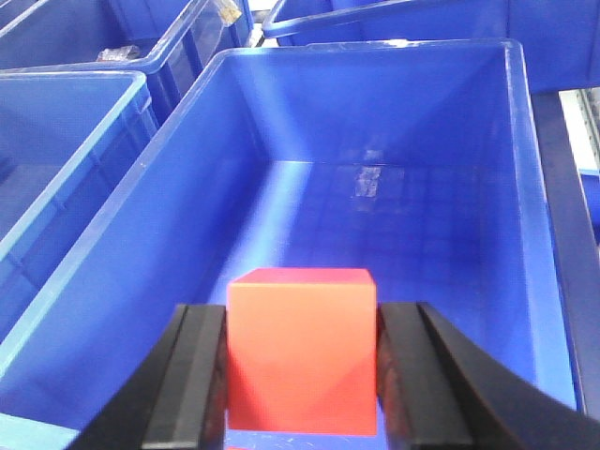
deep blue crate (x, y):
(394, 188)
